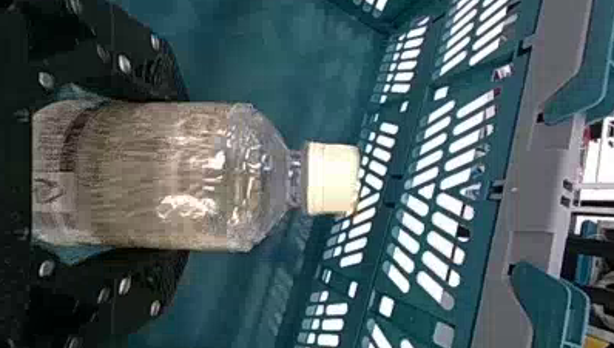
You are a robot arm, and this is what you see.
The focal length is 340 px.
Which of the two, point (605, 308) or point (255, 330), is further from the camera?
Point (605, 308).
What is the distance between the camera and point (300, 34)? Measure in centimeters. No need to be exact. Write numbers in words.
Thirty-seven centimetres.
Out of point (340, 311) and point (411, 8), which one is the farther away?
Point (411, 8).
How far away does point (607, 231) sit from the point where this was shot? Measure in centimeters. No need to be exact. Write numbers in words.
One hundred fifty-eight centimetres.
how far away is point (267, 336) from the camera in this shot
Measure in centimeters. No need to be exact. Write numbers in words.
Thirty-four centimetres.
